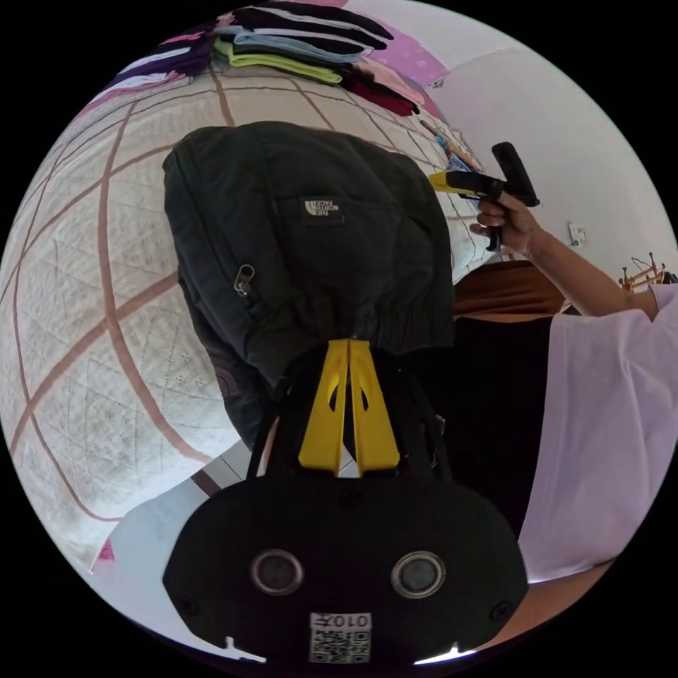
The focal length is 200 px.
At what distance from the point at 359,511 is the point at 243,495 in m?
0.03

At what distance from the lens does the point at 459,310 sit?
1168 mm

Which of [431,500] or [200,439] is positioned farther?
[200,439]

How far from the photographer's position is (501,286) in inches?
39.25

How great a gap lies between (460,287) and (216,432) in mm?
1589

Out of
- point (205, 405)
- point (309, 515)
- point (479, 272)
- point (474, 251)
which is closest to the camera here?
point (309, 515)

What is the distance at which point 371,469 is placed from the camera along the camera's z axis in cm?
6.1

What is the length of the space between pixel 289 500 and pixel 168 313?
196 mm

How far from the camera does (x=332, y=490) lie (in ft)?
0.16

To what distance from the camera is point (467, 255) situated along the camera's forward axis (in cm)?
51.1

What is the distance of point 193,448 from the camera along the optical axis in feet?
0.52

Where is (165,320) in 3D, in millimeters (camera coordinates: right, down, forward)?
(-168, -24, 144)

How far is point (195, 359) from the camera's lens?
0.16m

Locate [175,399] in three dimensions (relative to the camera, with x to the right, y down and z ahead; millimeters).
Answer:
(-158, 51, 144)

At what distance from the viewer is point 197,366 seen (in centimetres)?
15.8

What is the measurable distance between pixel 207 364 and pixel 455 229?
26.42 inches

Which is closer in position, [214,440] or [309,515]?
[309,515]

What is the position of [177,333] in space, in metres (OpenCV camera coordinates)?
(-0.156, -0.012, 0.150)

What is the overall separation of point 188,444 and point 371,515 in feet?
0.69

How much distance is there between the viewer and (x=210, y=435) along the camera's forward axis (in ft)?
0.56

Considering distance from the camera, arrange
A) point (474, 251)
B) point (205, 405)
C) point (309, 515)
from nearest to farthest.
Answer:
point (309, 515) → point (205, 405) → point (474, 251)

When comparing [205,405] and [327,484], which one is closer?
[327,484]

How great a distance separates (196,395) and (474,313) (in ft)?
4.40
